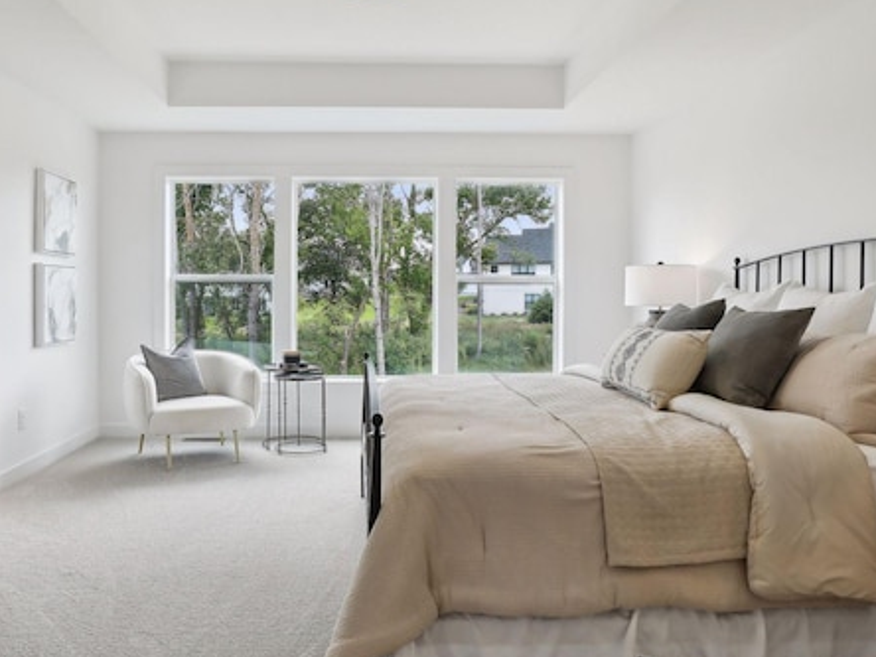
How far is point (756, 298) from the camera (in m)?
3.143
